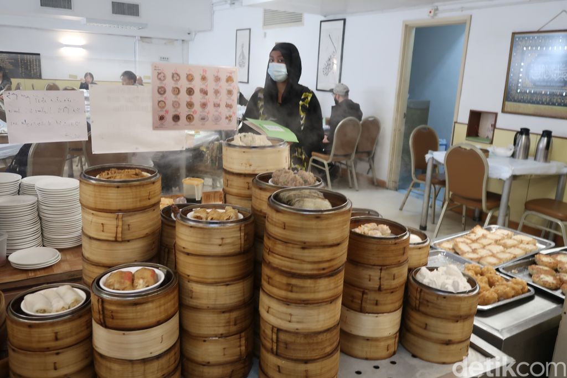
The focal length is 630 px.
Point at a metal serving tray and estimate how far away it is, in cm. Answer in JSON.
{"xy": [493, 229], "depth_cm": 284.3}
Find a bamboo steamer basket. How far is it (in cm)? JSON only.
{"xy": [304, 256], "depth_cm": 160.9}
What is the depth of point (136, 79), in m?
2.20
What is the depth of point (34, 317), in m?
1.61
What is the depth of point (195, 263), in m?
1.68
